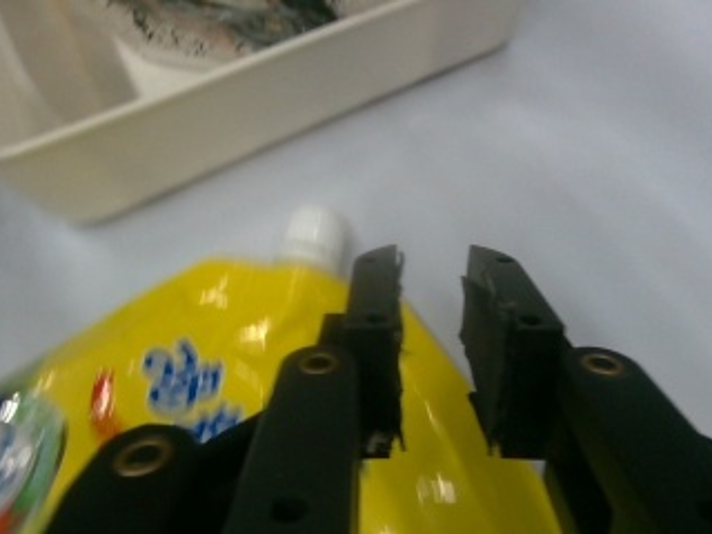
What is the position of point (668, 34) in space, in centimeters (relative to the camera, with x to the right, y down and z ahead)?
(14.8, -11.1, 21.9)

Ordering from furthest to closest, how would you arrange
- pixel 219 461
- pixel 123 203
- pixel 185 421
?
1. pixel 123 203
2. pixel 185 421
3. pixel 219 461

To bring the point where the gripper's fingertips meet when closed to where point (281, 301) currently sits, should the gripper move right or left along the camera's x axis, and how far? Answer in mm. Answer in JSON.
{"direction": "left", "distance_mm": 38}

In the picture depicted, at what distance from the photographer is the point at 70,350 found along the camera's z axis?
154mm

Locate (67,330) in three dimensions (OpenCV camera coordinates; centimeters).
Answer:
(-9.9, 2.2, 17.2)

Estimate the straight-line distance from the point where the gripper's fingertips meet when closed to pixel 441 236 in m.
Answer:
0.071

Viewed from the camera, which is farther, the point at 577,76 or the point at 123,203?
the point at 577,76

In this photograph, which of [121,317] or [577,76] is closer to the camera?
[121,317]

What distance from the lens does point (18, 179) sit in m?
0.151

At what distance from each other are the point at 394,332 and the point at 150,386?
0.099 m

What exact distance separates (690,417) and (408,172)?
129mm

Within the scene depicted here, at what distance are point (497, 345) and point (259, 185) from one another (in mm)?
139

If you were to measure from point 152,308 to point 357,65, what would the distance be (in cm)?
11.1

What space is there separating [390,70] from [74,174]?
118 millimetres

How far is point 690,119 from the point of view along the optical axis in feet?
0.642

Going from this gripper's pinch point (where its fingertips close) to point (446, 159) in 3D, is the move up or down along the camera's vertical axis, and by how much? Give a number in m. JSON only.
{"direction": "up", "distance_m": 0.050}

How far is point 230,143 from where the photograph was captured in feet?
0.598

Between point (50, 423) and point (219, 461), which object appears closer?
point (219, 461)

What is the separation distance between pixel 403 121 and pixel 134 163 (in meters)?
0.105

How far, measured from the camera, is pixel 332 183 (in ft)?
0.631

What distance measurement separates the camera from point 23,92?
210mm

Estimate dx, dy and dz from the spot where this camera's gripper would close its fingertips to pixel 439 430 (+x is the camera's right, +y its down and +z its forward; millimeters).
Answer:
(7, 37, 17)

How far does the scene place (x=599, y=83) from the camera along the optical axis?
20.8 cm

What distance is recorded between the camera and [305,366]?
0.072 meters

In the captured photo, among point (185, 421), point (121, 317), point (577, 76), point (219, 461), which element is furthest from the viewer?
point (577, 76)

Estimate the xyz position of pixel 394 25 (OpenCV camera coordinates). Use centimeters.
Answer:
(1.4, -8.5, 16.9)

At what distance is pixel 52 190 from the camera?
160 millimetres
